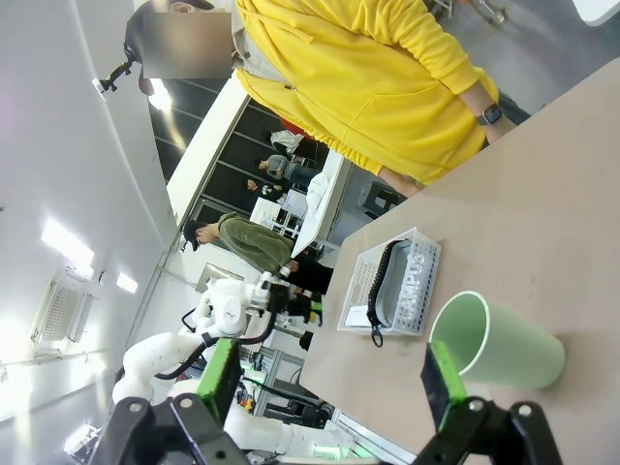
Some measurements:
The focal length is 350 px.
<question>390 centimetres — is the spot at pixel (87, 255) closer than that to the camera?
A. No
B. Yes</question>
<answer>B</answer>
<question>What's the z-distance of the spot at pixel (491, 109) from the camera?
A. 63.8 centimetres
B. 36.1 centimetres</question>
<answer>A</answer>
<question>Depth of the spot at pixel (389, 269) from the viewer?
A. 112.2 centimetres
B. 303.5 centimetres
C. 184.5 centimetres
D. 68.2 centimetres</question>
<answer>D</answer>
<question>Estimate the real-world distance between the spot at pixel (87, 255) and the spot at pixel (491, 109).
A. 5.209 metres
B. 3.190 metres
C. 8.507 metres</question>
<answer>B</answer>
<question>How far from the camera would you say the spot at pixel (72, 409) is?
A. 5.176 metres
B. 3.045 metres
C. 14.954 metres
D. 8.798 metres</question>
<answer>B</answer>
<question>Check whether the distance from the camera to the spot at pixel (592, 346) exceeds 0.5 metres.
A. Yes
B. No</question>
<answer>B</answer>
